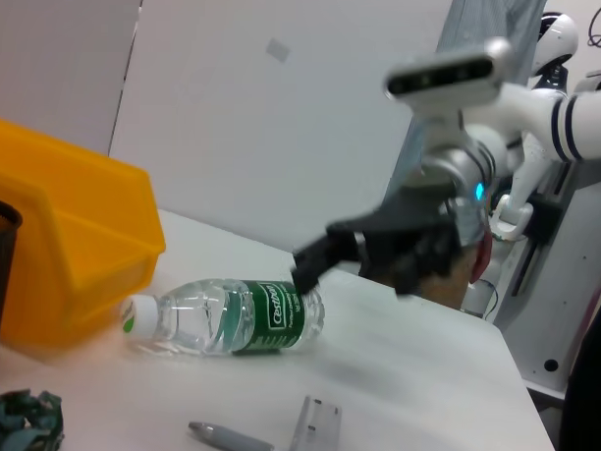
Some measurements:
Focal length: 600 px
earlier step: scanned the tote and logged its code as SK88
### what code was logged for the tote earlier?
SK88

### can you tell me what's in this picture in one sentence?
a robot arm with a dark gripper reaches over a white table holding a clear plastic bottle on its side, a yellow bin, a grey pen and a few other small things.

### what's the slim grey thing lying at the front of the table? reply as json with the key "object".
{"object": "pen"}

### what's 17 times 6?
17 times 6 is 102.

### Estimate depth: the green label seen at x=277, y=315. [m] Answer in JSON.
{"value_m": 0.50}

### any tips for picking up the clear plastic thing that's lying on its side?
grip it gently around the middle so the thin plastic doesn't crush and it doesn't roll away.

